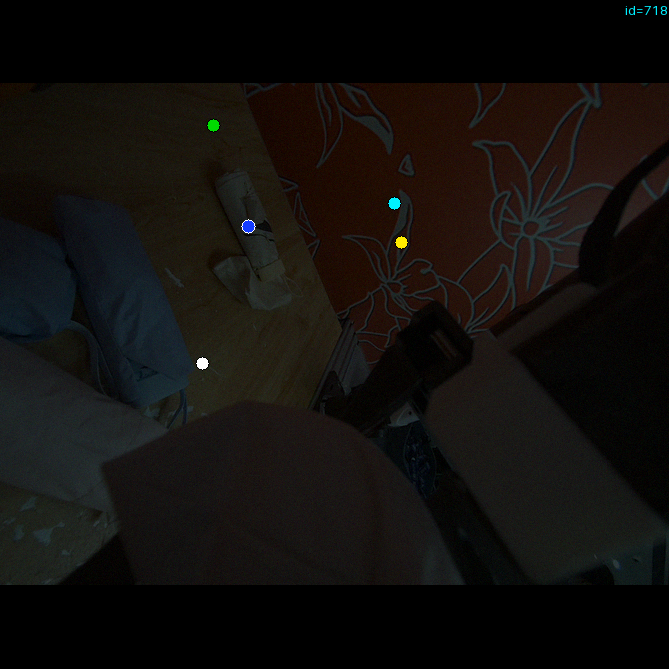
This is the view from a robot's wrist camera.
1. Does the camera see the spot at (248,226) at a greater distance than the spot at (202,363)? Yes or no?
Yes
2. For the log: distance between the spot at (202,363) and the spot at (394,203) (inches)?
21.0 in
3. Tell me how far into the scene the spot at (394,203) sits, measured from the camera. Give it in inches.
25.5 in
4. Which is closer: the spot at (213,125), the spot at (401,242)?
The spot at (213,125)
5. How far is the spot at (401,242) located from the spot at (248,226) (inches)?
15.6 in
